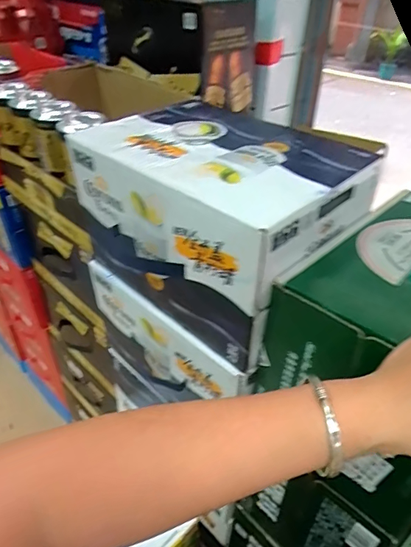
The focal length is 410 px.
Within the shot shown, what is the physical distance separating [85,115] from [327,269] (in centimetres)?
36.2

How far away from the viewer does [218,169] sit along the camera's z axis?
1.272 feet

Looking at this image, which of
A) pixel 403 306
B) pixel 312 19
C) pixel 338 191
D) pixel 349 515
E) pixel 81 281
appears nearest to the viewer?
pixel 403 306

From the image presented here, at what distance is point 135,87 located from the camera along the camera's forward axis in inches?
28.71

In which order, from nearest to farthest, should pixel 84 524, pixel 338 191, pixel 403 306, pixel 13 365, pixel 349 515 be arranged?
pixel 84 524 → pixel 403 306 → pixel 338 191 → pixel 349 515 → pixel 13 365

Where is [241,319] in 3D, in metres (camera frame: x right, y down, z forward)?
(0.033, 0.042, 0.379)

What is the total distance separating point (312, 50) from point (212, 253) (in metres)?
0.707

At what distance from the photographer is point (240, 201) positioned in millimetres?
343

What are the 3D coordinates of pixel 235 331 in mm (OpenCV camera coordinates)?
(28, 55, 393)

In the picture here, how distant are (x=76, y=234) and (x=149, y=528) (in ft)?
1.395

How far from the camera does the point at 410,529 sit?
0.364m

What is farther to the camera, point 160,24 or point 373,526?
point 160,24

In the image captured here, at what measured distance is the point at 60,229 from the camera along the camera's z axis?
0.621m

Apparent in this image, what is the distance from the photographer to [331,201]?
0.363 metres

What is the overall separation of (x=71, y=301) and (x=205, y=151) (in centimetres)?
44.0

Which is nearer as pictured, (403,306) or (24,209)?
(403,306)

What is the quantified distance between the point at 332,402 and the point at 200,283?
0.183 meters

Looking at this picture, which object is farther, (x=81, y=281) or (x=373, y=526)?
(x=81, y=281)

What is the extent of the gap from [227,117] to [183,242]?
229 millimetres

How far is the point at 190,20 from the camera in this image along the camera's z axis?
0.630 meters

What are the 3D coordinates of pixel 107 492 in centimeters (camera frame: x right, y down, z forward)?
(-5.4, 12.1, 22.7)

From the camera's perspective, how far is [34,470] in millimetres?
230

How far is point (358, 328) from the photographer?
0.305 meters
